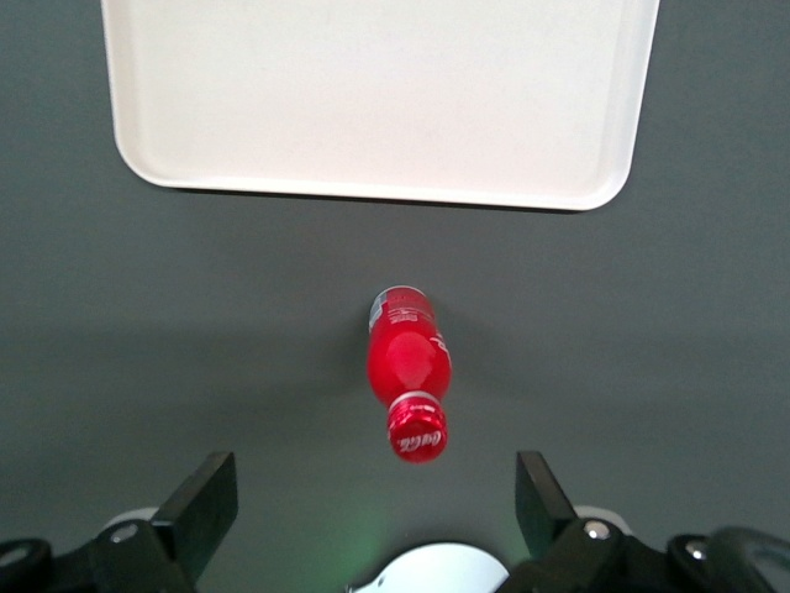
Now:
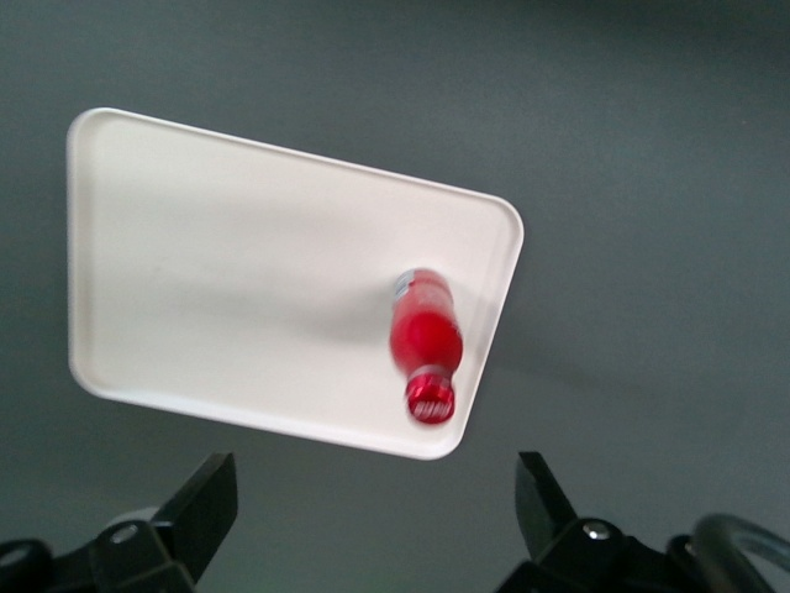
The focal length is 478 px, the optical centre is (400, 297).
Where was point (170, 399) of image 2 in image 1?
[245, 183]
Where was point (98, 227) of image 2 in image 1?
out of view
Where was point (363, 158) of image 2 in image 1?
out of view
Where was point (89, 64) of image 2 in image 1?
out of view
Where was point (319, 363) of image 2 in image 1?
[431, 96]
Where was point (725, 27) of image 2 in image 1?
out of view
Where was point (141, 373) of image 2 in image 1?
[203, 149]
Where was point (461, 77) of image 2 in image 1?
out of view
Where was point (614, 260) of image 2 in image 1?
out of view
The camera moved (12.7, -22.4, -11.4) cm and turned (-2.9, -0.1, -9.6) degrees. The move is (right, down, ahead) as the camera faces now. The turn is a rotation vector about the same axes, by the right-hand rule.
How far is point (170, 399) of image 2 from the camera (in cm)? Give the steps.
Same point in image 1: (245, 183)
Lens distortion: small
Without the rotation = (245, 183) rotated by (2.9, 0.1, 9.6) degrees = (267, 133)
Disparity in y = 133 - 399 = -266 px
Pixels from centre = 133 - 297 = -164 px
Depth = (focal length * move down - pixels from centre * move ahead) / disparity = (478 * (-22.4) - (-164) * (-11.4)) / (-266) = (-10707.2 - 1869.6) / (-266) = -12576.8 / (-266) = 47.3 cm
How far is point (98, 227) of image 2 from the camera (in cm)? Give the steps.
Same point in image 1: out of view, so can't triangulate
Depth by eye ≈ 41.0 cm
